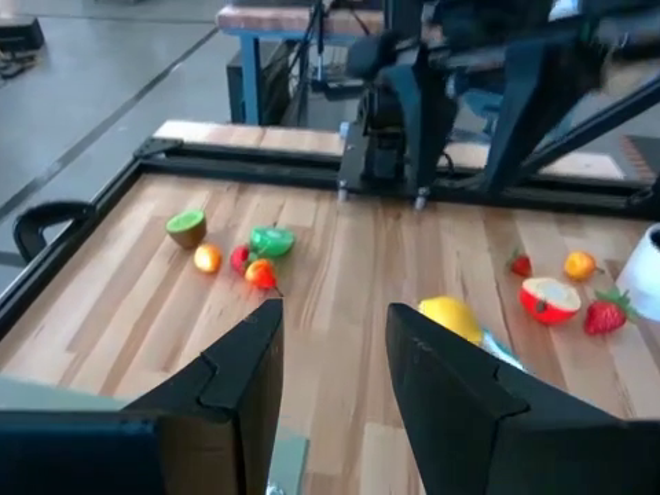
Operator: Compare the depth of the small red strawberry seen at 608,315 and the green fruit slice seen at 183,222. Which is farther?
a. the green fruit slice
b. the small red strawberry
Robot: a. the green fruit slice
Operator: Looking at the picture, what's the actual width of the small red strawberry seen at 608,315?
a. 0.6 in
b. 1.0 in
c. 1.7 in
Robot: c. 1.7 in
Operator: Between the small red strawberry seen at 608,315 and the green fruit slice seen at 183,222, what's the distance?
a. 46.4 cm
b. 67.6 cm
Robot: a. 46.4 cm
